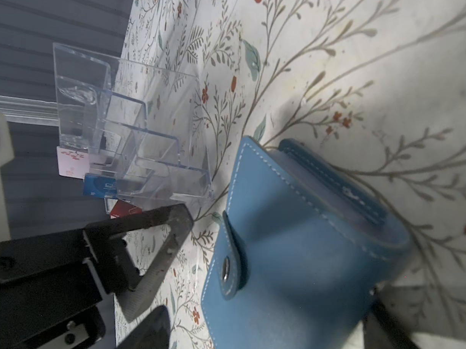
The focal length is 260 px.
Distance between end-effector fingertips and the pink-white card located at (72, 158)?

Around 275 millimeters.

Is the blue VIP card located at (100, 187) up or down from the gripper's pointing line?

Down.

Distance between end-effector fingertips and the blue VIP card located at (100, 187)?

Around 272 millimeters.

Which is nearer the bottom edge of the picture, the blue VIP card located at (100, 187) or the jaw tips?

The jaw tips.

